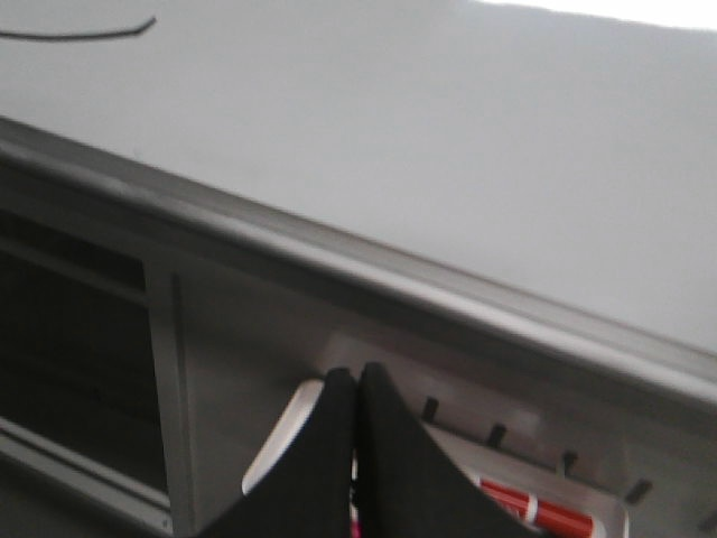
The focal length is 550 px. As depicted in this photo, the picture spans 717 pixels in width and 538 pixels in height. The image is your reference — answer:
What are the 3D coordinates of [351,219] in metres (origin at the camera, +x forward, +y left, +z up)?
(0.235, 0.005, 0.016)

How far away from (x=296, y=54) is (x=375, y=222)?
0.09 metres

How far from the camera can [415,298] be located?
0.22m

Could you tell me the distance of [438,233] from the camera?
228 mm

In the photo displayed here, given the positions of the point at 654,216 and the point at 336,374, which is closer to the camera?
the point at 336,374

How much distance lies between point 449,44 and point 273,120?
0.271 ft

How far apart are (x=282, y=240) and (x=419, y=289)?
0.204ft

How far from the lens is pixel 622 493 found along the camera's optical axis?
31.2 centimetres

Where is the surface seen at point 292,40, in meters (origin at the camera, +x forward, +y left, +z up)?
(0.247, 0.031, 0.097)

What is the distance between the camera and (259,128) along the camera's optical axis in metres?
0.25

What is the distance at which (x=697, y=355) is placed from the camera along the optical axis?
20.5 centimetres

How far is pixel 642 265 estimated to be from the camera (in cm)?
21.4

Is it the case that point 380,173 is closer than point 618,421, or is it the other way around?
point 380,173

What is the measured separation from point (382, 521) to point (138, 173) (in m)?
0.23

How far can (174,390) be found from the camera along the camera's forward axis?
40.2 centimetres

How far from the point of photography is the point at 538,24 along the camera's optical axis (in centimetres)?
23.0

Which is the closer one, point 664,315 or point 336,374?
point 336,374

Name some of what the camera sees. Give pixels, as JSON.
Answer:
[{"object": "small white tray", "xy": [285, 437]}]
